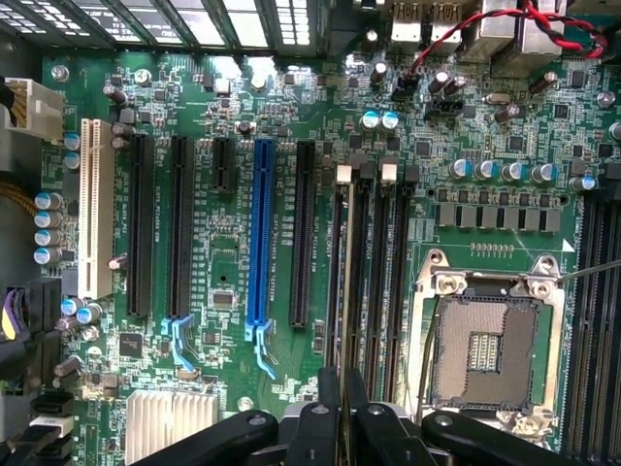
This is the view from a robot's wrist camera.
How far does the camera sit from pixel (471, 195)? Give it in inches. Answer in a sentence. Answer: Pixel (471, 195) is at a depth of 7.5 inches.
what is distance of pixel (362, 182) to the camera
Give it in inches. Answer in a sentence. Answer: From the viewpoint of this photo, pixel (362, 182) is 7.0 inches away.
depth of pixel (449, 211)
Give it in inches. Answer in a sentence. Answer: Pixel (449, 211) has a depth from the camera of 7.3 inches.
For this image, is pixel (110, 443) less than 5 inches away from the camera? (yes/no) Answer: No.
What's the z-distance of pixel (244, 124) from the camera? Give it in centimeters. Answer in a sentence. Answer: The distance between the lens and pixel (244, 124) is 18.9 centimeters.
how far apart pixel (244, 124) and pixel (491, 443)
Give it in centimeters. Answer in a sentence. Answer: The direct distance between pixel (244, 124) and pixel (491, 443) works out to 16.3 centimeters.
